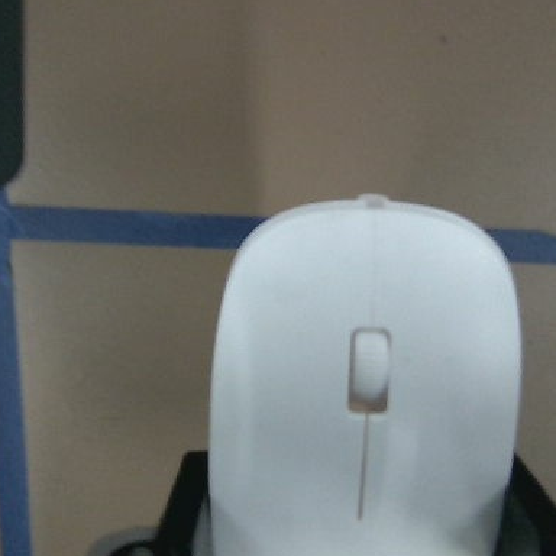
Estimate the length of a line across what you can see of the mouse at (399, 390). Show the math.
Physical size: about 6.2 cm
Edge pixels: (212, 390), (519, 390)
Size in the image = 519 - 212 = 307 px
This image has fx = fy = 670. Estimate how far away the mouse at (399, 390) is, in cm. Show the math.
Distance = focal length * physical size / size in the image = 670 * 6.2 / 307 = 13.5 cm
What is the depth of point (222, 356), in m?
0.13
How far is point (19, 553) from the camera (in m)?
0.22
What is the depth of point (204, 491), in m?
0.14
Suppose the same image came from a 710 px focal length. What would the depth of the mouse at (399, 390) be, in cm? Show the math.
Distance = focal length * physical size / size in the image = 710 * 6.2 / 307 = 14.3 cm
